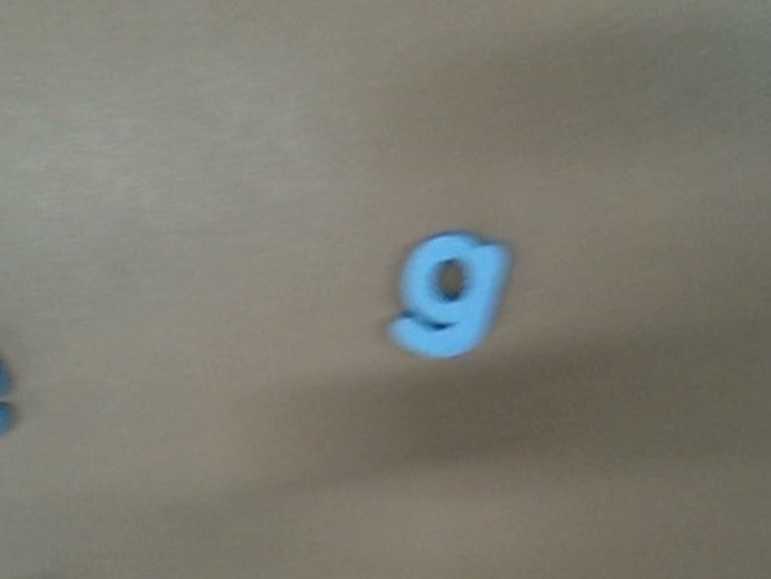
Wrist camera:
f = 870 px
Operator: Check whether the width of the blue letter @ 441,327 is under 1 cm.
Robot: No
